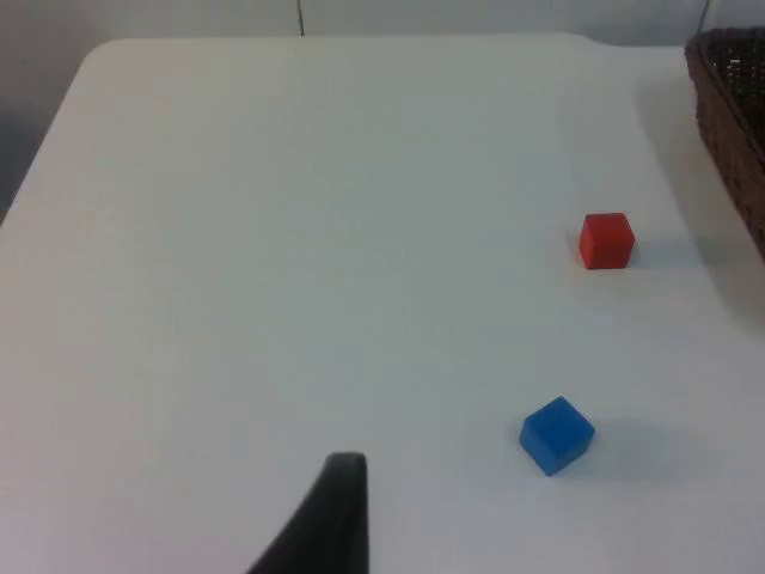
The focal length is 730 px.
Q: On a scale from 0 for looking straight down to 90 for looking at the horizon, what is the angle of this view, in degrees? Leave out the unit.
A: 41
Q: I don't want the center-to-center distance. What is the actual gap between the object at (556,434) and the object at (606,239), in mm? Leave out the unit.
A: 132
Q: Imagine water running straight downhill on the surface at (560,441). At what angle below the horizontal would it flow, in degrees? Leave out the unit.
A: 2
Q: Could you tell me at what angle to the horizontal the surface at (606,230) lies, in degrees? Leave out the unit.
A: 4
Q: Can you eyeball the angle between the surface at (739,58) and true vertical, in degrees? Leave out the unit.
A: 13
